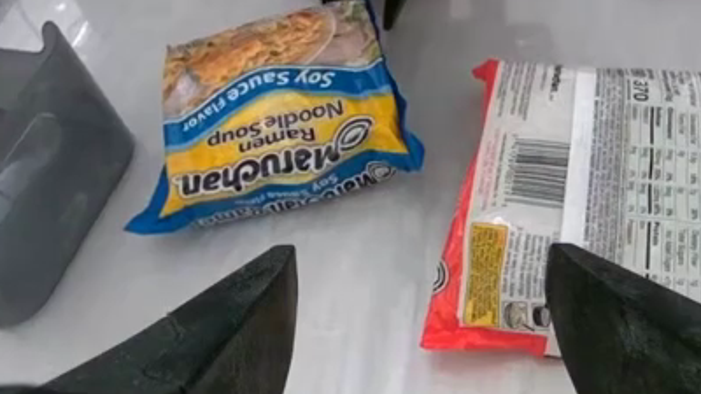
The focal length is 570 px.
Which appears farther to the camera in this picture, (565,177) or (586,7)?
(586,7)

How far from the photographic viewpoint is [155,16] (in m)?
0.392

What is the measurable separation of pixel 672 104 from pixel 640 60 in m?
0.063

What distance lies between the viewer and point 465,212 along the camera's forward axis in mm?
226

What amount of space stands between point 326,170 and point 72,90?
0.131 metres

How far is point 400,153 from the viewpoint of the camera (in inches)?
9.90

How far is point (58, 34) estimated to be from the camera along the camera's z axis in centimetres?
26.9

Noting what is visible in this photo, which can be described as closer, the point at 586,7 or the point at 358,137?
the point at 358,137

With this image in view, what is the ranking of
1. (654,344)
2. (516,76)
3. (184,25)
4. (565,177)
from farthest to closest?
(184,25), (516,76), (565,177), (654,344)

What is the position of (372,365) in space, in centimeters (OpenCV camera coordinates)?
(0.9, 6.9, 23.4)

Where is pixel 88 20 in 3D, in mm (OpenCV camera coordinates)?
(-187, -127, 408)

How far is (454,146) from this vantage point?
0.278 metres

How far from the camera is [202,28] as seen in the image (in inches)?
14.65

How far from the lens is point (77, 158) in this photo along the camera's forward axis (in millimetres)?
285

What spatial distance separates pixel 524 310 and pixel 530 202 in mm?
42

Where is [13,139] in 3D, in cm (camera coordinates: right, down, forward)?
(-14.5, -2.5, 24.8)

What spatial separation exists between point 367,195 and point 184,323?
20.4cm

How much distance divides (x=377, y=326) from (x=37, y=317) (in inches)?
6.80

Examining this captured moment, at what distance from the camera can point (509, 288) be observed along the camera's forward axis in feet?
0.682

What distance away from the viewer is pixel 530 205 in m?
0.217

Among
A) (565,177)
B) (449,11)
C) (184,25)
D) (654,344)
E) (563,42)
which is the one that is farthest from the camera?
(184,25)

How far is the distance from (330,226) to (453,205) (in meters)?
0.059
